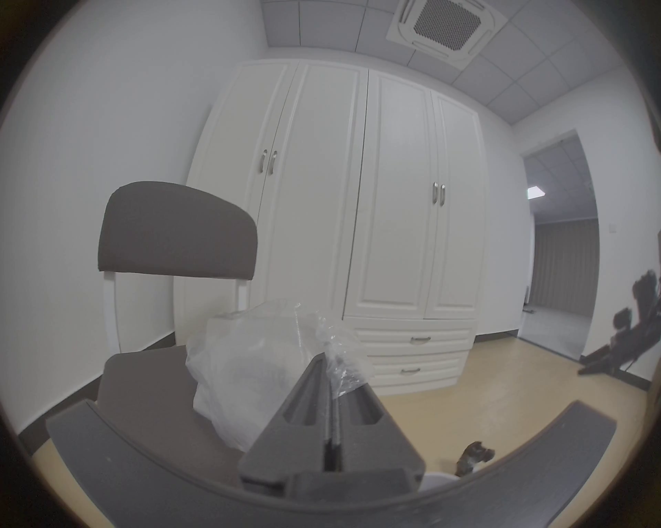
[request] How far into the scene is the point at column 337, row 300, counting from the camera? Roughly is fine.
[reply] Depth: 73cm.
[request] In the actual world, the point at column 436, row 385 is how far from the point at column 249, row 130? Roughly is fine.
[reply] ~165cm
[request] How distant is the point at column 442, row 351 from the point at column 328, row 308? Roughly is fine.
[reply] Somewhere around 66cm.
